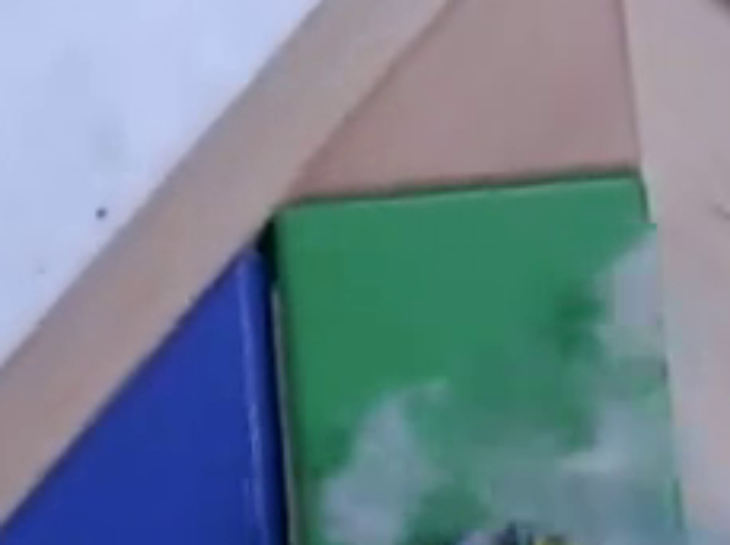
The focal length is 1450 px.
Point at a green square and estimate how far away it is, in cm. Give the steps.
Pixel: (473, 374)
Edge pixels: (285, 402), (663, 365)
Apparent size = √((663 - 285)² + (402 - 365)²) = 380 px
Actual size ≈ 3.4 cm
Distance = focal length × actual size / apparent size = 1450 × 3.4 / 380 = 13.0 cm
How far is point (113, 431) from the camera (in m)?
0.13
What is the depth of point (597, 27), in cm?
13.6
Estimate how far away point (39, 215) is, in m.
0.13
